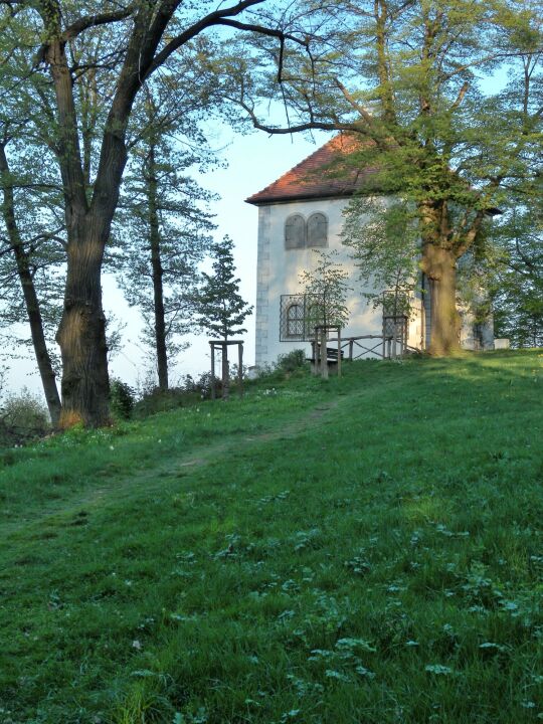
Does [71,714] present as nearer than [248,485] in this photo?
Yes

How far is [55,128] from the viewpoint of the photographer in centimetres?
1548

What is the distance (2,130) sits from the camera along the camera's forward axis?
1945 centimetres

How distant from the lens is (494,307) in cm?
3416

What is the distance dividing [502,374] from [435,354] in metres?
9.07

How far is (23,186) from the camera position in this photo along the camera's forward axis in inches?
690

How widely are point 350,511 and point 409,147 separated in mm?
21490

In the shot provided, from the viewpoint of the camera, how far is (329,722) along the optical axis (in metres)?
3.21

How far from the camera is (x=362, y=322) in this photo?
32812 millimetres

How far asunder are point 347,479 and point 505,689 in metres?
4.88

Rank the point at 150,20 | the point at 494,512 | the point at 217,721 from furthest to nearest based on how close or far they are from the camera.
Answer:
the point at 150,20 > the point at 494,512 > the point at 217,721

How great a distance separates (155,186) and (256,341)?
11.1 m

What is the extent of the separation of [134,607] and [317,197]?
3020 centimetres

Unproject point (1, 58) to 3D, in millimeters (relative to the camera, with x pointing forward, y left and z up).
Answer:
(16016, 5952, 6684)

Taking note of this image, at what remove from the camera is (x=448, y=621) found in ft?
12.9

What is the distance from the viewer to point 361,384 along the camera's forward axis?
2109 centimetres

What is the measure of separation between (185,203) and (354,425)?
15.9 meters

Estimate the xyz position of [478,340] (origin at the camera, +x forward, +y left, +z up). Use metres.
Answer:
(37.50, -10.67, 1.12)

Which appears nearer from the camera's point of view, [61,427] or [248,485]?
[248,485]

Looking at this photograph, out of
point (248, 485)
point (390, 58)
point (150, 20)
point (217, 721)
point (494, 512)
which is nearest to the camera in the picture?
point (217, 721)

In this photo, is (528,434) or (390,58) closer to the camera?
(528,434)

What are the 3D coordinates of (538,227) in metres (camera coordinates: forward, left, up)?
(27.91, -10.26, 5.16)

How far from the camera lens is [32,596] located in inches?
219
